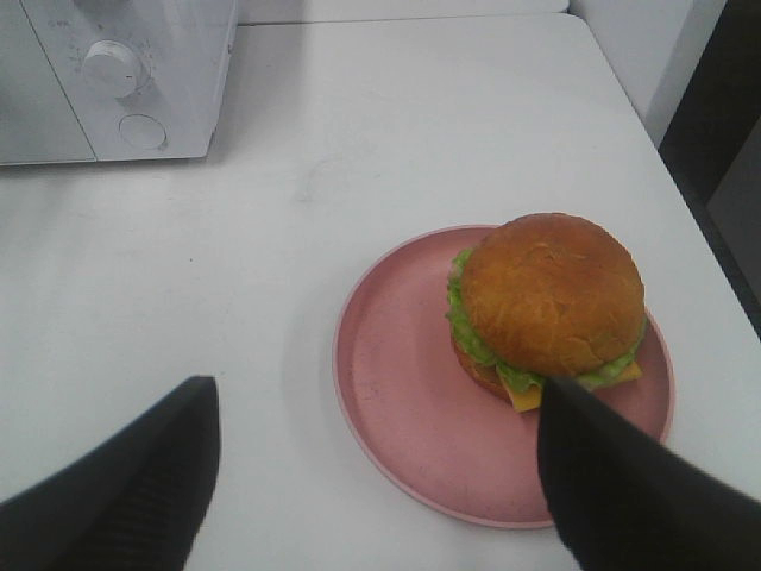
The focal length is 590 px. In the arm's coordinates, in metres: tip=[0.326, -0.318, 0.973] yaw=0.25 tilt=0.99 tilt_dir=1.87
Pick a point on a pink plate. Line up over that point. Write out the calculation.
Pink plate: at (392, 393)
Going straight down, the gripper lands: below the picture
Gap right in the picture ≈ -0.003 m
Gap up in the picture ≈ 0.109 m
Picture right, in the arm's axes = (cos(yaw), sin(yaw)) = (cos(0.25), sin(0.25)) = (0.969, 0.247)
Picture up, in the arm's axes = (-sin(yaw), cos(yaw)) = (-0.247, 0.969)
Move = gap right * picture right + gap up * picture up = -0.003 * (0.969, 0.247) + 0.109 * (-0.247, 0.969) = (-0.030, 0.105) m
Goal = tip + move = (0.326, -0.318) + (-0.030, 0.105) = (0.296, -0.213) m
Length of the move = sqrt((-0.030)^2 + 0.105^2) = 0.109 m
Lined up to begin with (within 0.02 m)? 0.109 >= 0.02, so no
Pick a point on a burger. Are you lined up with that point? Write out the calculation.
Burger: at (548, 294)
Going straight down, the gripper lands: below the picture
Gap right in the picture ≈ 0.079 m
Gap up in the picture ≈ 0.120 m
Picture right, in the arm's axes = (cos(yaw), sin(yaw)) = (cos(0.25), sin(0.25)) = (0.969, 0.247)
Picture up, in the arm's axes = (-sin(yaw), cos(yaw)) = (-0.247, 0.969)
Move = gap right * picture right + gap up * picture up = 0.079 * (0.969, 0.247) + 0.120 * (-0.247, 0.969) = (0.047, 0.136) m
Goal = tip + move = (0.326, -0.318) + (0.047, 0.136) = (0.373, -0.182) m
Length of the move = sqrt(0.047^2 + 0.136^2) = 0.144 m
Lined up (within 0.02 m)? 0.144 >= 0.02, so no
